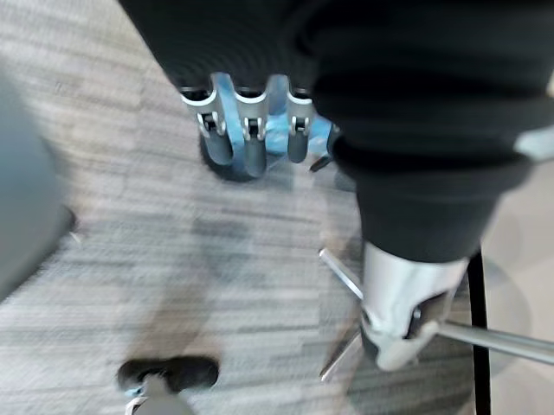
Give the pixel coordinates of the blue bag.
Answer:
(279, 120)

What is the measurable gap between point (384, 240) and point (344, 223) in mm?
671

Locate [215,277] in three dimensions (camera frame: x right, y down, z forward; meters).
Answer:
(-0.154, 0.137, 0.580)

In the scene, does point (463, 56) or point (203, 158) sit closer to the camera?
point (463, 56)

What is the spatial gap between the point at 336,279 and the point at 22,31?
0.872m

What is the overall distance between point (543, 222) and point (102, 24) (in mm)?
1160

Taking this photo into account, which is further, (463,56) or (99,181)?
(99,181)

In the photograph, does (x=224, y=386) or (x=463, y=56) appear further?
(x=224, y=386)

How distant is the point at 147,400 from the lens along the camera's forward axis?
16.78 inches

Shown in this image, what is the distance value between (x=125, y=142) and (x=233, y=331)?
467mm

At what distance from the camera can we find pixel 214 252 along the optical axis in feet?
1.924

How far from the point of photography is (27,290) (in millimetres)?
446

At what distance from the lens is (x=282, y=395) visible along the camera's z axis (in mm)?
608

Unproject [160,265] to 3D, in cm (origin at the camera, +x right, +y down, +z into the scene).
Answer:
(-25.5, 10.2, 53.8)

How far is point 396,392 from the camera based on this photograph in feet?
2.363

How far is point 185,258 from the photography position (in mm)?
560

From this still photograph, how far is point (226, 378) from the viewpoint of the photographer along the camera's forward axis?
0.563 metres

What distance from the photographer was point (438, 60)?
0.137ft
